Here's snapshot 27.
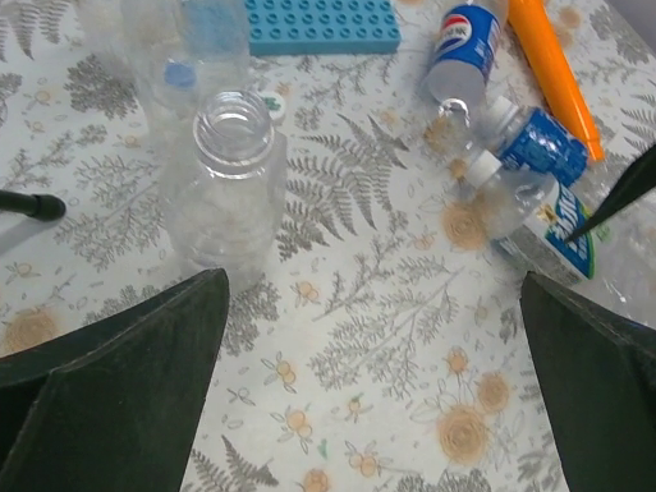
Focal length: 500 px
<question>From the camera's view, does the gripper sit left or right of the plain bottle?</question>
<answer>right</answer>
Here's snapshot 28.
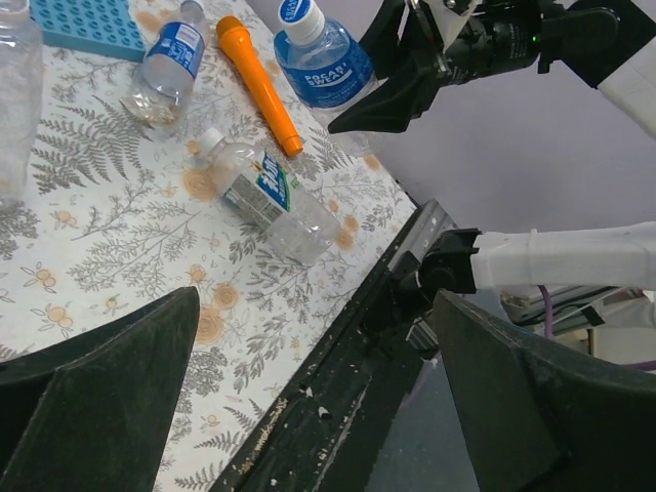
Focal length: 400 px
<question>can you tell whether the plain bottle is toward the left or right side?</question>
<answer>left</answer>
